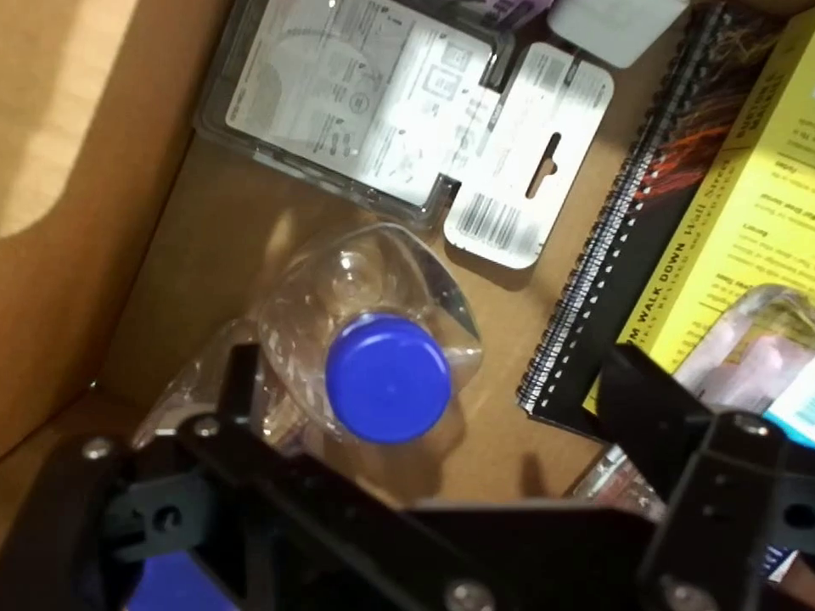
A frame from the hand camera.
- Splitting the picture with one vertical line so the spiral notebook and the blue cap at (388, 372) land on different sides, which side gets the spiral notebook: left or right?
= right
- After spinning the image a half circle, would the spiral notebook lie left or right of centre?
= left
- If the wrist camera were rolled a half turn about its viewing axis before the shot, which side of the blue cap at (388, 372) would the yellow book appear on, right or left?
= left
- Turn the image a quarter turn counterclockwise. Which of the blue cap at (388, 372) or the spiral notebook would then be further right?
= the blue cap
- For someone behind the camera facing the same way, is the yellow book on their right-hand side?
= yes
